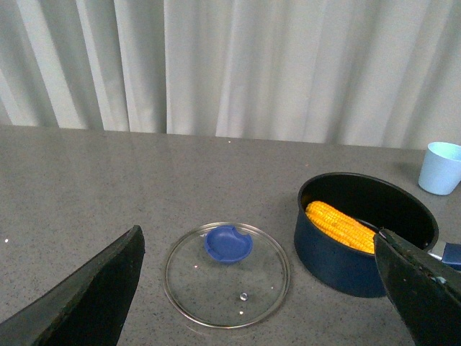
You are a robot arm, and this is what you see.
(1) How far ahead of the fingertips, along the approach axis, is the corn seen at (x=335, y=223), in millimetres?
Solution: 227
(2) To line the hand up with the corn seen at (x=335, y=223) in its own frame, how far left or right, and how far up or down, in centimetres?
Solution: right 13.4; down 17.9
